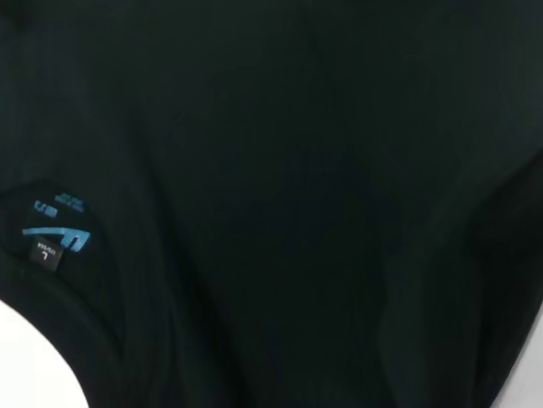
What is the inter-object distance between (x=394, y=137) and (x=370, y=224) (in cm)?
3.5

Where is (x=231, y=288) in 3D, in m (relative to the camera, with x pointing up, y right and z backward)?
(-0.035, -0.017, -0.247)

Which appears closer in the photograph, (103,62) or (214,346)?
(214,346)

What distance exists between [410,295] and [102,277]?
0.147 meters

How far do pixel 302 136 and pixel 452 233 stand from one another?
7.4cm

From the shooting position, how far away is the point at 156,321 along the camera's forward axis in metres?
0.259

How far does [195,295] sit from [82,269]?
6.7 centimetres

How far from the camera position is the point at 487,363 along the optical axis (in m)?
0.198

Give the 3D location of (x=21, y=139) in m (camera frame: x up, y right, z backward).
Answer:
(0.035, -0.135, -0.324)

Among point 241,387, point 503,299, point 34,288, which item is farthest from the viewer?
point 34,288

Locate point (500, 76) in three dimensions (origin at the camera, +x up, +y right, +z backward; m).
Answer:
(0.046, 0.083, -0.213)

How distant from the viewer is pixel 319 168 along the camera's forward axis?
23.9 centimetres

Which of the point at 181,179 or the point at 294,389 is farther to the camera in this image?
the point at 181,179

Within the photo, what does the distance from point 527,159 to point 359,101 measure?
0.069 metres

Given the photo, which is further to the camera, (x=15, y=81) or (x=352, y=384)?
(x=15, y=81)

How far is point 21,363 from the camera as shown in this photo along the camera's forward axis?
0.293m

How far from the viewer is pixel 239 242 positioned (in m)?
0.250

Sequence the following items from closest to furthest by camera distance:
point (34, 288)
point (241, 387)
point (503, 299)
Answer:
point (503, 299) < point (241, 387) < point (34, 288)

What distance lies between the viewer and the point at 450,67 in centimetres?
22.2

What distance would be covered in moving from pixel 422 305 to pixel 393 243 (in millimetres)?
25

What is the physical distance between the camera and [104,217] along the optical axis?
0.286 meters

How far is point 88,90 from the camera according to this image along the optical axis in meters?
0.310

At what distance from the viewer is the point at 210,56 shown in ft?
0.911
